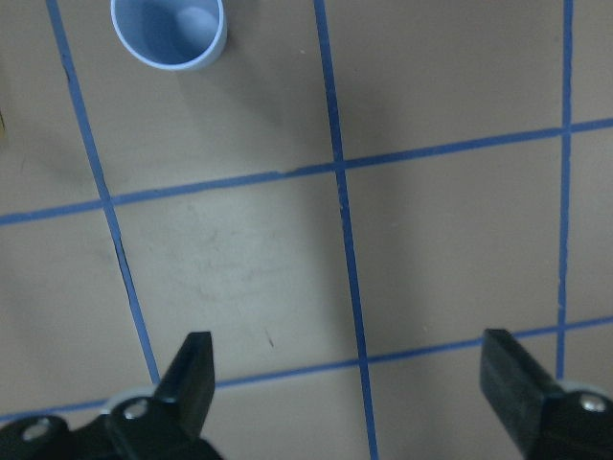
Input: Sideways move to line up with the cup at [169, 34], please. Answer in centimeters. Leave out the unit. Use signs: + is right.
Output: -15.1
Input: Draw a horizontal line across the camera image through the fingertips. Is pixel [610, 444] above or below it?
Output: below
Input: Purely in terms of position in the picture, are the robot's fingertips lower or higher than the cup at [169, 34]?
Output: lower
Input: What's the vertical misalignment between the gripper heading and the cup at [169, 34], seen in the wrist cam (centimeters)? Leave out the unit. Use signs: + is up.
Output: +16.1
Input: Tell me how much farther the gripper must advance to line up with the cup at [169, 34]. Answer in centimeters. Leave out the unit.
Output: 28.5
